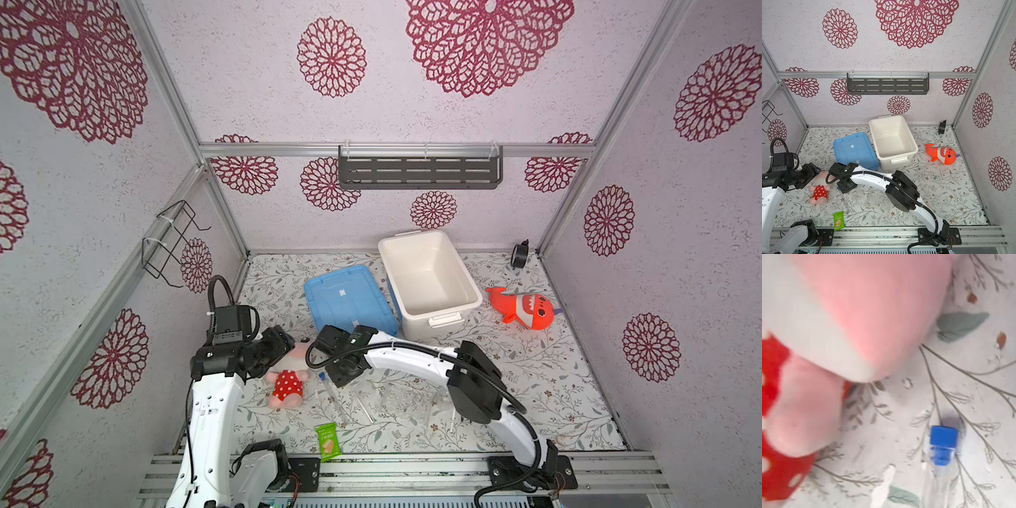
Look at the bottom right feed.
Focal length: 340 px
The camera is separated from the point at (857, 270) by 14.1 centimetres.
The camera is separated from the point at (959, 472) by 19.0 centimetres.
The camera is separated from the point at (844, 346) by 14.9 centimetres.
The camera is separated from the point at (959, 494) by 18.8 centimetres.
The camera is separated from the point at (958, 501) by 18.8 centimetres.
